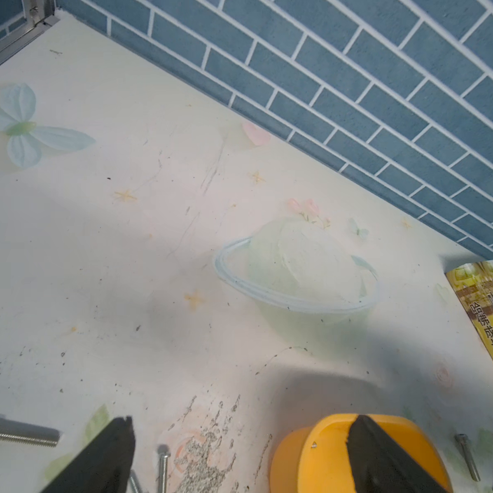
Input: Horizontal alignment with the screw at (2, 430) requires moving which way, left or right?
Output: left
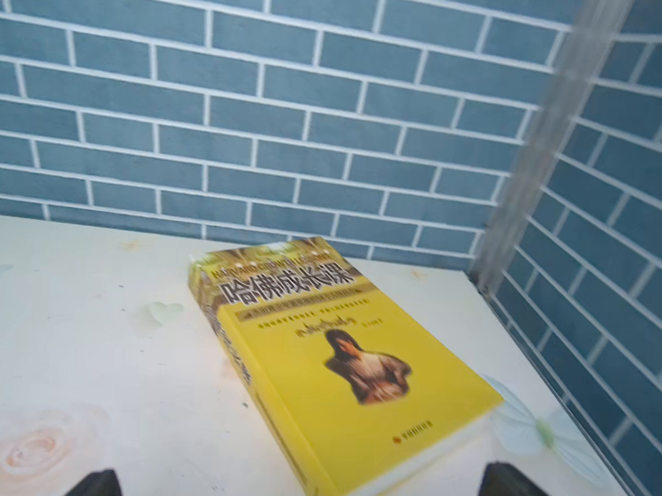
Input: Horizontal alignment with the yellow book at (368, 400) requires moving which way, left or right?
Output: right
